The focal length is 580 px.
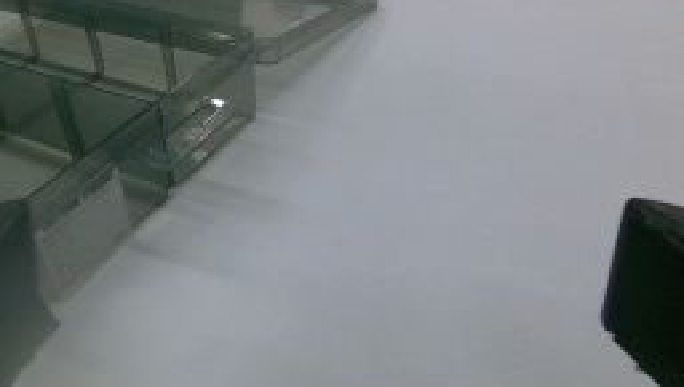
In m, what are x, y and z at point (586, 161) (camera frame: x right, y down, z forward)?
(0.093, -0.012, 0.236)

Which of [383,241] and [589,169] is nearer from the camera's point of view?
[383,241]

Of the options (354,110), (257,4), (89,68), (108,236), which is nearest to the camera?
(108,236)

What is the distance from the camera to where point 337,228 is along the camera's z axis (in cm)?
20.5

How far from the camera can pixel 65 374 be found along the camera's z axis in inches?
6.15

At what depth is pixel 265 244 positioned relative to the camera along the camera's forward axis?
7.81 inches

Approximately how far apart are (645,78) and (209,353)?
0.774 feet

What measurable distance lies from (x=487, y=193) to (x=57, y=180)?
0.486 ft

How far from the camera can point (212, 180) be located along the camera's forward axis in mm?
225

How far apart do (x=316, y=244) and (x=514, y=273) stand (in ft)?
0.207

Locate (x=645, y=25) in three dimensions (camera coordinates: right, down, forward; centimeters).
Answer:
(16.1, -9.1, 33.1)

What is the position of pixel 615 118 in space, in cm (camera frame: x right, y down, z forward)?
(11.4, -3.2, 25.9)

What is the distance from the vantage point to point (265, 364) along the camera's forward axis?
16.2 centimetres

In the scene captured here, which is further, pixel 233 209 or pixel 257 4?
pixel 257 4

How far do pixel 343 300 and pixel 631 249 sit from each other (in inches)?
4.07

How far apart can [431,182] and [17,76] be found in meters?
0.168

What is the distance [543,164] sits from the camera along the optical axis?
9.26 inches

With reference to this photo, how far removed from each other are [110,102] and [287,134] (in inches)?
3.05

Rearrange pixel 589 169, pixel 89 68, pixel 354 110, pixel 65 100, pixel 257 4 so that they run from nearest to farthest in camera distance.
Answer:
1. pixel 65 100
2. pixel 589 169
3. pixel 354 110
4. pixel 89 68
5. pixel 257 4

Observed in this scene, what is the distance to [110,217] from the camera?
185 mm

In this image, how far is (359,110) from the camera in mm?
265

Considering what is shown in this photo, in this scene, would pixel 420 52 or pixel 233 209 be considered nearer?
pixel 233 209

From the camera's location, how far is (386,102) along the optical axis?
270 mm
